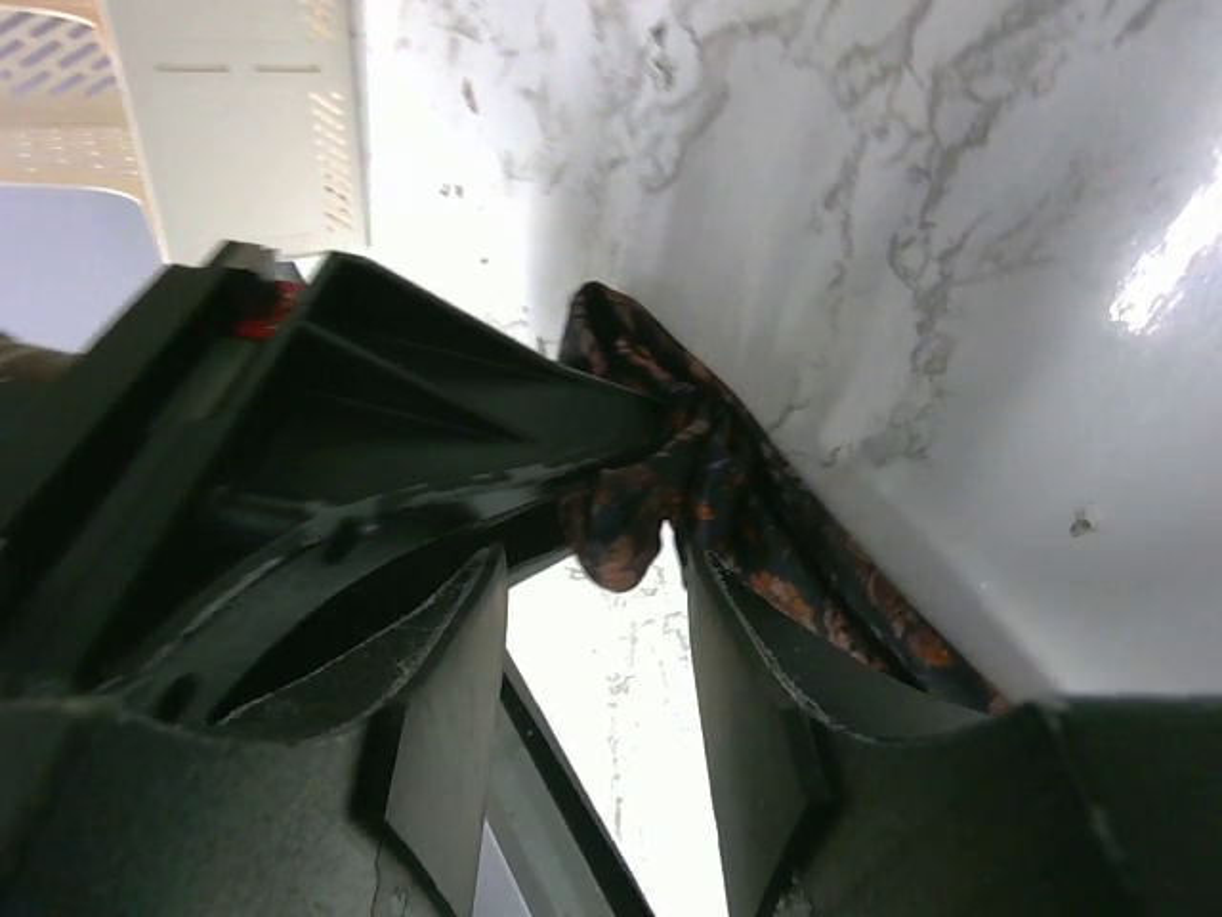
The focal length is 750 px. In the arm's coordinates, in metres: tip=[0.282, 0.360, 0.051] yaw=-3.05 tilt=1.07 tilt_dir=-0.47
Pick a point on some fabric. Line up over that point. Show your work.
Fabric: at (718, 482)
Where the gripper would land: (598, 564)
Error right in the picture ≈ 0.002 m
Error up in the picture ≈ 0.011 m
Picture right, in the arm's axes = (cos(yaw), sin(yaw)) = (cos(-3.05), sin(-3.05)) = (-0.996, -0.091)
Picture up, in the arm's axes = (-sin(yaw), cos(yaw)) = (0.091, -0.996)
Move = error right × picture right + error up × picture up = 0.002 × (-0.996, -0.091) + 0.011 × (0.091, -0.996) = (-0.001, -0.011) m
Goal = tip + move = (0.282, 0.360) + (-0.001, -0.011) = (0.281, 0.349) m
Distance to move = √((-0.001)² + (-0.011)²) = 0.011 m
Lined up to begin with (within 0.02 m)? 0.011 < 0.02, so yes
